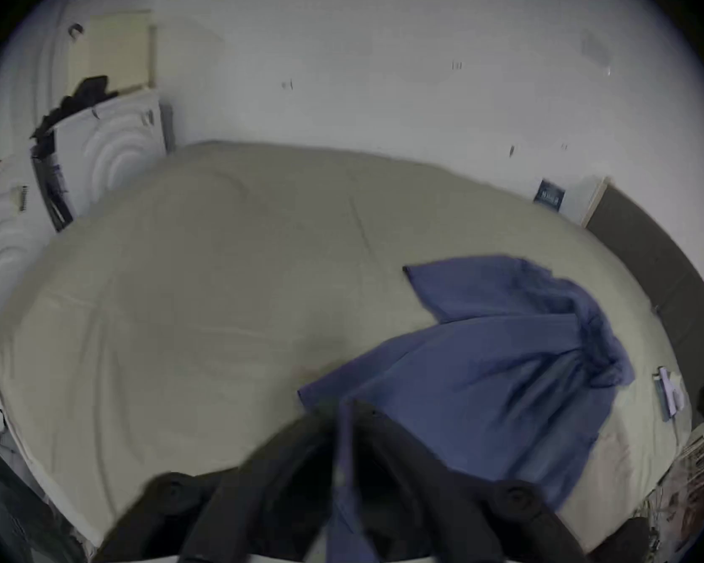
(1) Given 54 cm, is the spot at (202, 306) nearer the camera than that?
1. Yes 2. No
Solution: 1
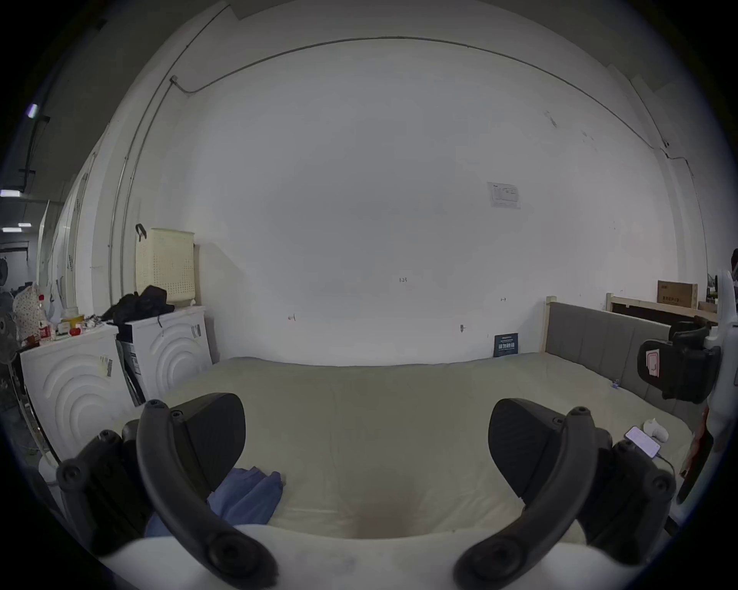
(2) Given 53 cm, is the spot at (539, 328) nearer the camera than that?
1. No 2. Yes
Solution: 1
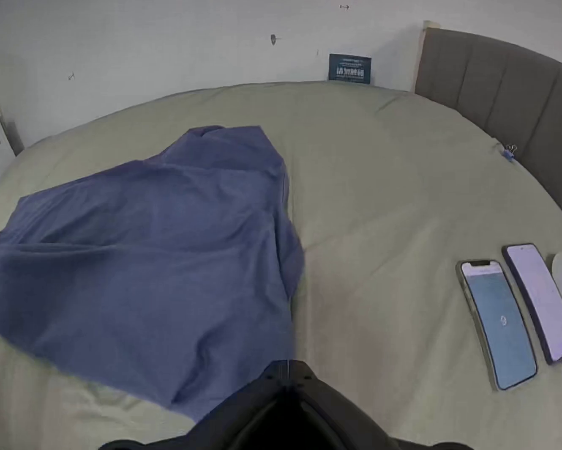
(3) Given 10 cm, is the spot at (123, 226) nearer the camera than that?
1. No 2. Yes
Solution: 1
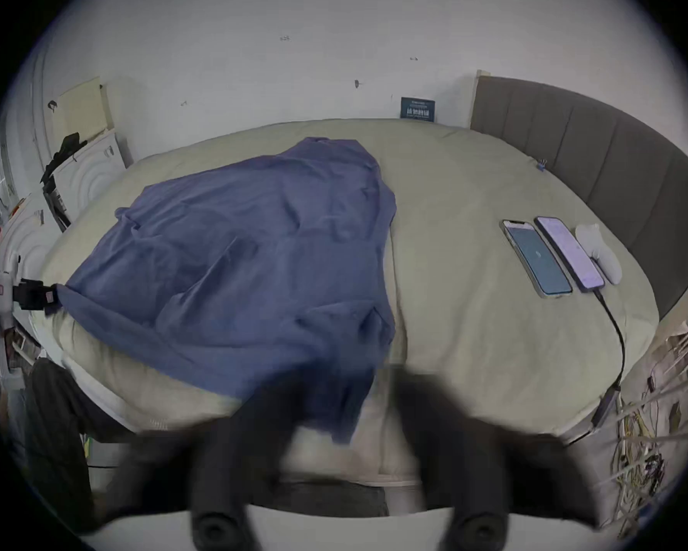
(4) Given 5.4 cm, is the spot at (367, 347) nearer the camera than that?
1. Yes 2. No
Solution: 2
